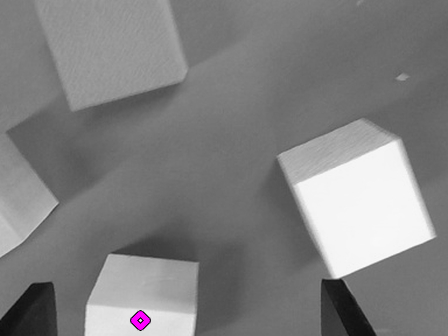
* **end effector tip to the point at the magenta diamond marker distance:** 10.8 cm
